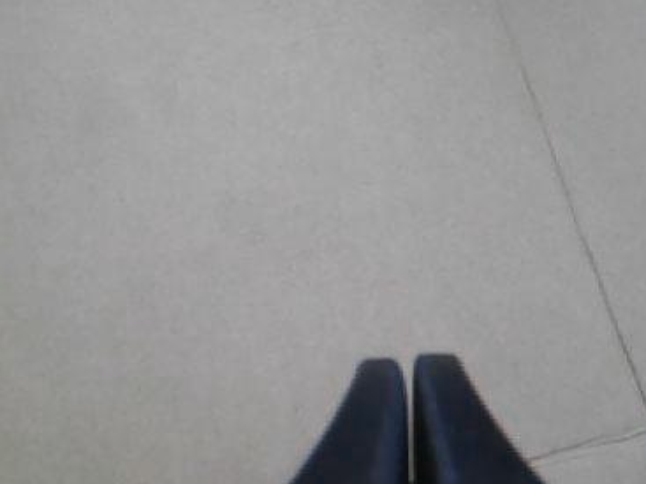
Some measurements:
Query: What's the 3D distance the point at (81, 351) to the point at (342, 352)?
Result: About 70 mm
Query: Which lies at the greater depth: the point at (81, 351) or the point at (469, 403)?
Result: The point at (81, 351)
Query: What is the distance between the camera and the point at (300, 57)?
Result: About 288 mm
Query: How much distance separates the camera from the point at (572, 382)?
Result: About 244 mm
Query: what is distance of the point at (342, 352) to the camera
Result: About 246 mm
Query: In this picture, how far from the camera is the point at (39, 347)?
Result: About 245 mm
